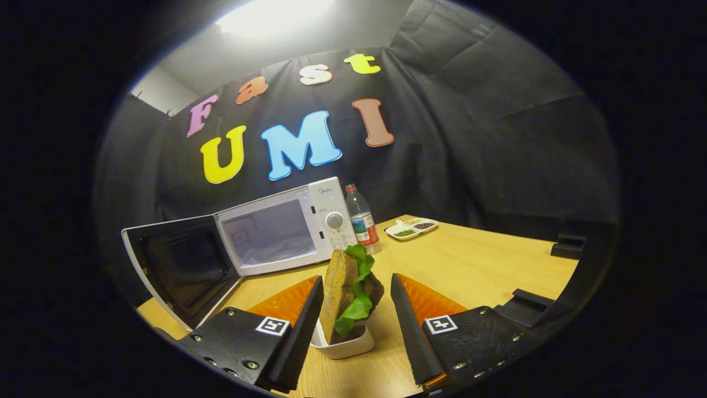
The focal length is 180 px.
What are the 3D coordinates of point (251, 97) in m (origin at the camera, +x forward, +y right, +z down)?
(0.716, -0.608, -0.713)

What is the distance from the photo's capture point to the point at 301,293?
0.11 metres

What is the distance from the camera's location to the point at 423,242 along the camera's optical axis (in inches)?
17.18

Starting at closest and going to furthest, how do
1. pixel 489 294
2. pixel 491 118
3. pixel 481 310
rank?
pixel 481 310
pixel 489 294
pixel 491 118

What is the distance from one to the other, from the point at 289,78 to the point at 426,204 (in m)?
1.11

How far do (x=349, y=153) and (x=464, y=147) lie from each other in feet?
1.63

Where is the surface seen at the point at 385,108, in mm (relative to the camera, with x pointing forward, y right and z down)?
(770, 138, -555)

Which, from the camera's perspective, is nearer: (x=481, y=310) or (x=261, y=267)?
(x=481, y=310)

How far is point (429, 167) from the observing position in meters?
0.79

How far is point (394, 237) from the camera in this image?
53.3 cm

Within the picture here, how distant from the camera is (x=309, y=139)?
2.406 ft

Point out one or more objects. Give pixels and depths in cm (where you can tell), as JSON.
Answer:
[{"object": "white microwave", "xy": [326, 221], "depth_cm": 43.2}, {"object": "clear water bottle", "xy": [362, 221]}, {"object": "wooden table", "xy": [486, 265], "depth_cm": 24.3}, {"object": "small white dish", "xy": [345, 348]}]

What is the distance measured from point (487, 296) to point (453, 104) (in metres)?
0.80

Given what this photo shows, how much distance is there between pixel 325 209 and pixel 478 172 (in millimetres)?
601

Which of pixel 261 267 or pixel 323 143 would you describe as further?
pixel 323 143

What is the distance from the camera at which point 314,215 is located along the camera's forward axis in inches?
17.86

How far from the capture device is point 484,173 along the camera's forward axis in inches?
22.35

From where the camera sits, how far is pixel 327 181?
16.63 inches
